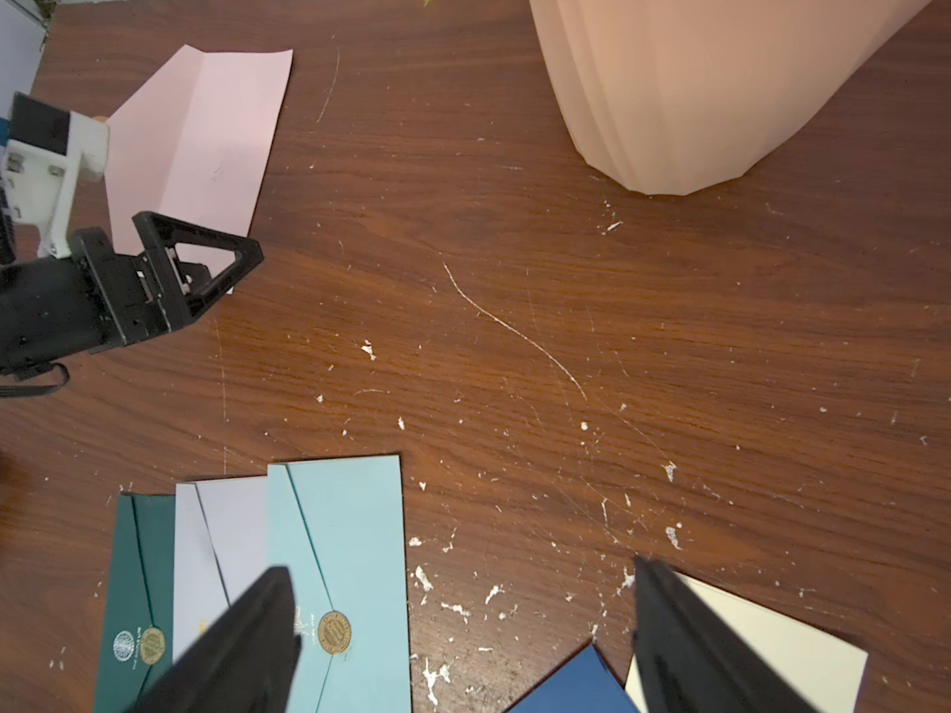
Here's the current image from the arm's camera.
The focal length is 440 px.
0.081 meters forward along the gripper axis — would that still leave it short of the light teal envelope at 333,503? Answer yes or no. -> Yes
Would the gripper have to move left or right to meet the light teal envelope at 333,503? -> left
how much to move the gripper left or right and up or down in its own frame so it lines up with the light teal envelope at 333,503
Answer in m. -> left by 0.084 / down by 0.169
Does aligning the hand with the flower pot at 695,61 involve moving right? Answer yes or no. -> Yes
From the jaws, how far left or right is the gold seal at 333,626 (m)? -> left by 0.078
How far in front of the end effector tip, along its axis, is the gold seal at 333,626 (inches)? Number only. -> 5.2
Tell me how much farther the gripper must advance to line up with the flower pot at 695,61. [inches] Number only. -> 6.1
